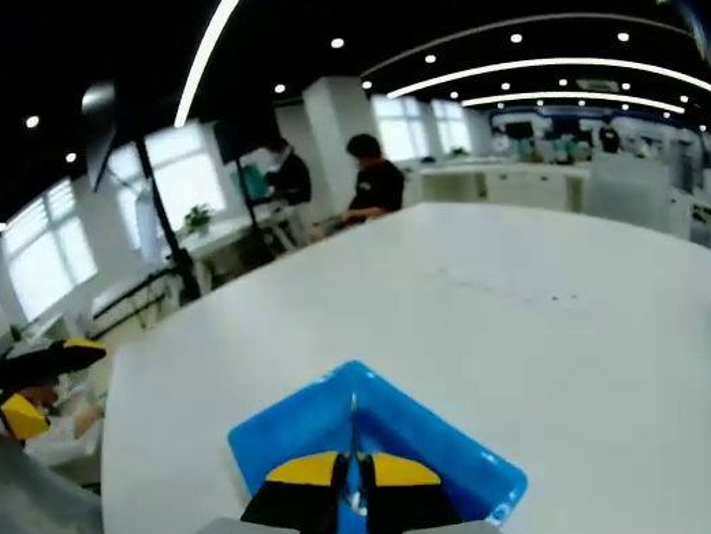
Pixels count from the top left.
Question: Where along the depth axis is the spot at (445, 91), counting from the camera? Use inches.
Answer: 201.5 inches

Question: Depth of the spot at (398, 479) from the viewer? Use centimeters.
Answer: 7.1 centimeters

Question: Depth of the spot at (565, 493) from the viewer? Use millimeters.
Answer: 114 millimeters

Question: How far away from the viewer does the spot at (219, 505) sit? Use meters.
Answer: 0.159 meters

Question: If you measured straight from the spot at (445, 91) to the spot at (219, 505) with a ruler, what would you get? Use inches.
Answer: 262.1 inches

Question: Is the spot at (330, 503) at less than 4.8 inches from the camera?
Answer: yep

